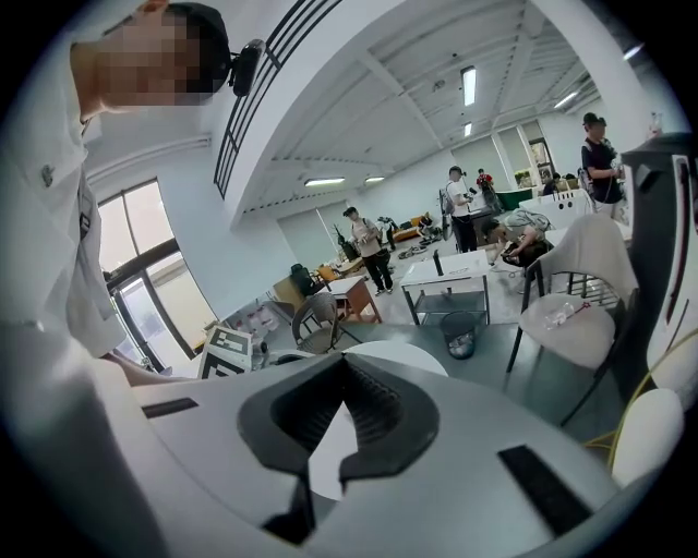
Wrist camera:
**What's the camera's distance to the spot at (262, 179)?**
260.6 centimeters

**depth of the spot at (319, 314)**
151.2 centimeters

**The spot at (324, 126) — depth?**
195.3 centimeters

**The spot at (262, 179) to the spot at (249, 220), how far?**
150.6 centimeters

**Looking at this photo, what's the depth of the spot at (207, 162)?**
295.7 centimeters

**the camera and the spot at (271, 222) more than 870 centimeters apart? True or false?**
false

